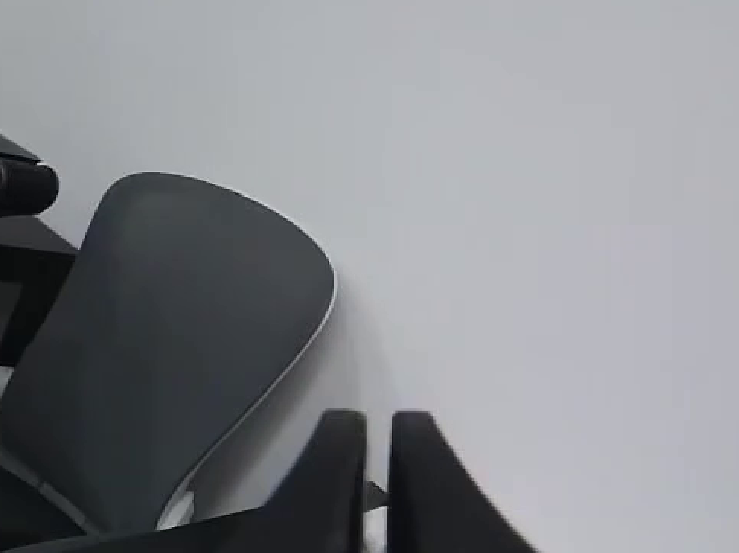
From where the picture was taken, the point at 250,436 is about 112.2 centimeters away.
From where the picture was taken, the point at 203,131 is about 119.6 centimeters away.
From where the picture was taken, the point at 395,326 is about 98.4 centimeters away.
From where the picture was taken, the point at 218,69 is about 118.1 centimeters away.
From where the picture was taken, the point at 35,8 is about 149.3 centimeters away.
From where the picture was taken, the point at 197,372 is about 101.3 centimeters away.
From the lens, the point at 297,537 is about 8.0 centimeters away.
